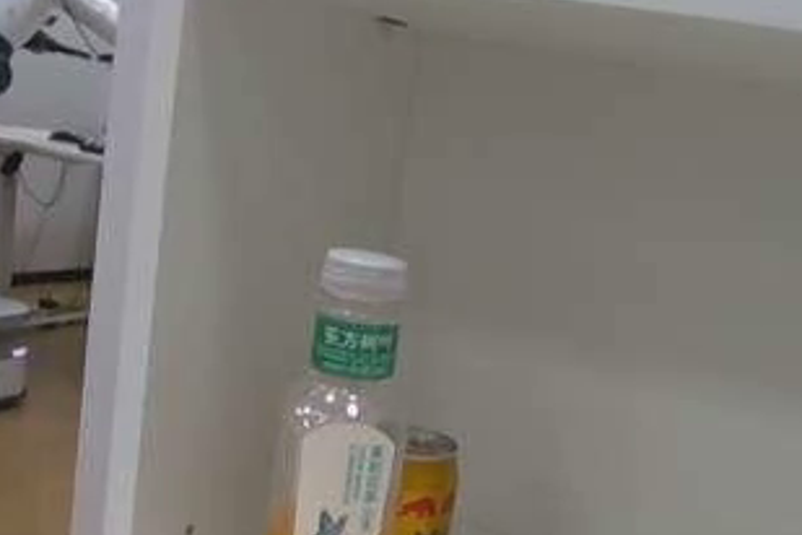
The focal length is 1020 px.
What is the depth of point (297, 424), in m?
0.489
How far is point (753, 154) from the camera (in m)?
0.622
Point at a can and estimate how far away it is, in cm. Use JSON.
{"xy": [426, 494], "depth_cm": 57.6}
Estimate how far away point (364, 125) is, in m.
0.647
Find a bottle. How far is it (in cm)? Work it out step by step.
Location: (341, 424)
Edge pixels: (277, 445), (398, 462)
Apparent size = √((398 - 277)² + (462 - 445)²) = 122 px
Real size ≈ 5.9 cm
Distance from the camera = focal length × real size / apparent size = 1020 × 5.9 / 122 = 49.3 cm
